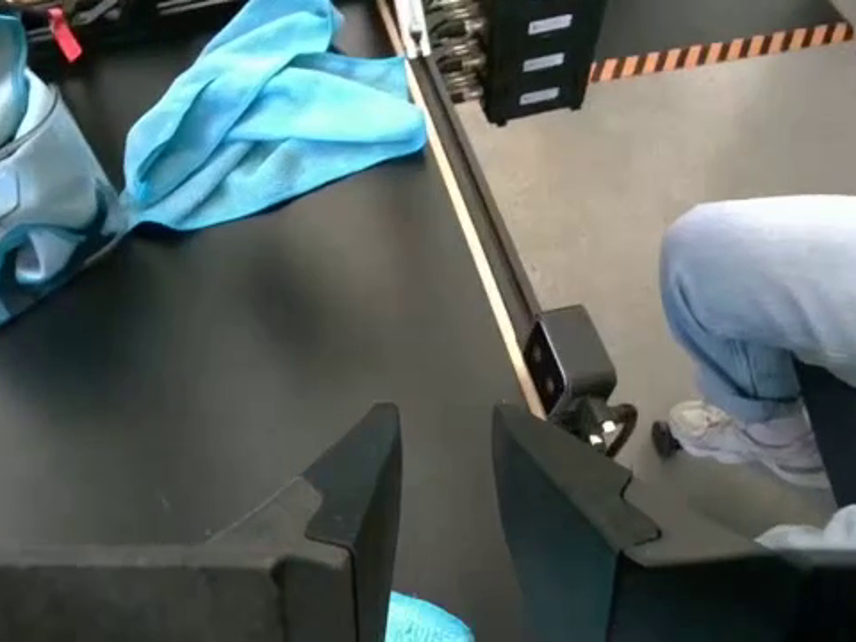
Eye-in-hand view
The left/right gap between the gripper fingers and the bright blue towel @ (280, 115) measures 10 cm left.
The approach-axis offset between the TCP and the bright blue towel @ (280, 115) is 35 cm.
